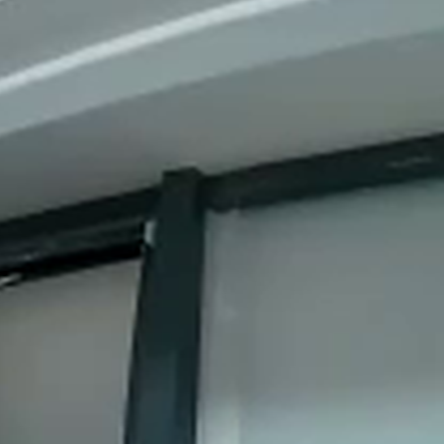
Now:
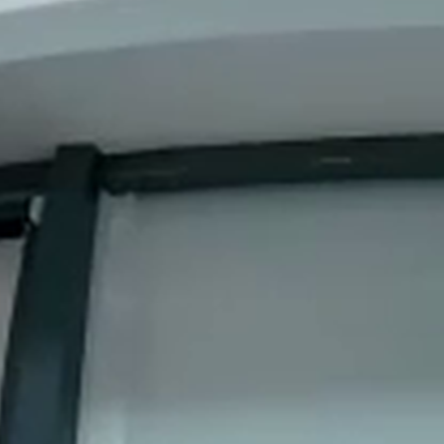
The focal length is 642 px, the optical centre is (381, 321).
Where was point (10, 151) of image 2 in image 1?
[123, 181]
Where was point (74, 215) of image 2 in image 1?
[184, 234]
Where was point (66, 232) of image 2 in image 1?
[177, 250]
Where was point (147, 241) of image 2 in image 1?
[253, 251]
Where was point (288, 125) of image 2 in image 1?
[369, 130]
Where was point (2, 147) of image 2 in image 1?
[115, 178]
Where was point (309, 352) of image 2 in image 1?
[405, 345]
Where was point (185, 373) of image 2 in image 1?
[292, 371]
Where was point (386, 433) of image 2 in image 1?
out of view
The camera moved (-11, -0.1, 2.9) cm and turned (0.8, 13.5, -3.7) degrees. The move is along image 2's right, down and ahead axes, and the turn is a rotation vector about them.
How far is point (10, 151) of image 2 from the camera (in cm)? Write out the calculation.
In image 1: (123, 181)
Lens distortion: too large to triangulate
Depth by eye ~ 113.2 cm
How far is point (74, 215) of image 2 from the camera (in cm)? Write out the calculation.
In image 1: (184, 234)
Lens distortion: too large to triangulate
Depth by eye ~ 109.8 cm
